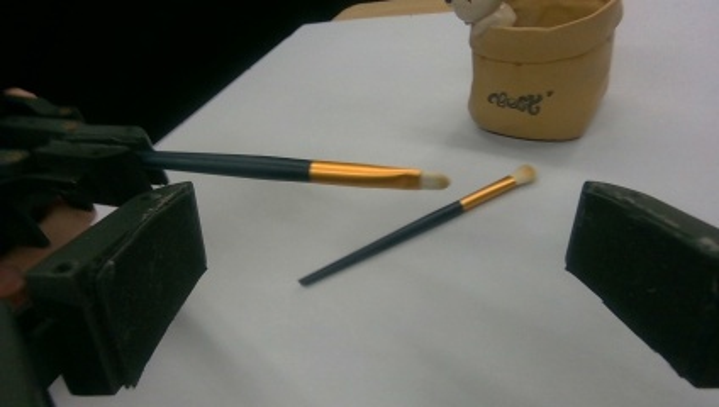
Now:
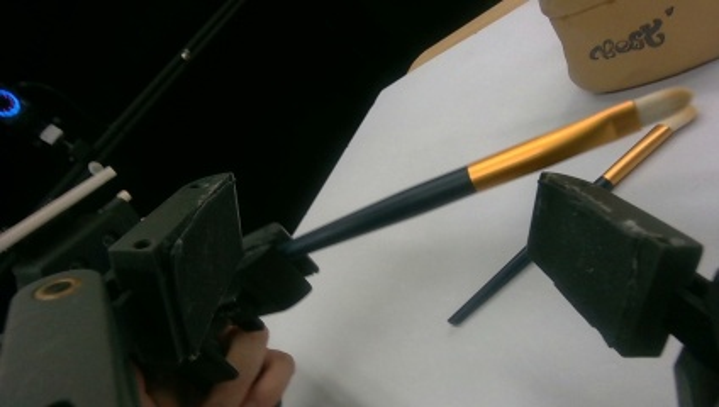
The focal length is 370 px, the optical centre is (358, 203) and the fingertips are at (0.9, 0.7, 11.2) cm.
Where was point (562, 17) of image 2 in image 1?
[481, 56]
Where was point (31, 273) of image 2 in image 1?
out of view
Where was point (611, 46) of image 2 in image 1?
[504, 98]
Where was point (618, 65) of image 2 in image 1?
[503, 115]
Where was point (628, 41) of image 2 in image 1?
[516, 101]
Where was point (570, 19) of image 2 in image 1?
[486, 61]
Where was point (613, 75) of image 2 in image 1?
[497, 120]
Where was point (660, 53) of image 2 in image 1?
[533, 120]
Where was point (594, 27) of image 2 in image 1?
[499, 77]
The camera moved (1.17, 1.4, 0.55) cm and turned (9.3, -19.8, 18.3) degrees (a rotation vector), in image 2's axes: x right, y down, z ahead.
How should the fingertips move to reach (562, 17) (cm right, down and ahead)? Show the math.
Match in image 1: (481, 56)
Lens distortion: small
With the camera's turn undone = (481, 56) rotated by (-9.3, 19.8, -18.3) degrees = (579, 48)
Shift in y = 48 - 17 = 31 px
Pixels from centre = 48 - 203 = -155 px
Depth = (focal length · move down - pixels from centre · move ahead) / shift = (370 · 1.4 - (-155) · 0.55) / 31 = (518 - (-85.25)) / 31 = 603.25 / 31 = 19.5 cm
Right of the camera = (x - centre x) · depth / focal length = (562 - 358) · 19.5 / 370 = 10.8 cm
Down from the camera = (y - centre y) · depth / focal length = (17 - 203) · 19.5 / 370 = -9.8 cm
Offset = (right, down, depth) - fingertips = (10.8, -9.8, 19.5) - (0.9, 0.7, 11.2) = (9.9, -10.5, 8.3) cm
Between the fingers? no
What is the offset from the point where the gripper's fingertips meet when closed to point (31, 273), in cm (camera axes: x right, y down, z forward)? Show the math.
Match in image 1: out of view, so can't triangulate
Estimated depth ≈ 15.4 cm
Right of the camera ≈ -13.8 cm
Down from the camera ≈ 3.0 cm
Offset = (right, down, depth) - fingertips = (-13.8, 3.0, 15.4) - (0.9, 0.7, 11.2) = (-14.7, 2.3, 4.2) cm
Between the fingers? no
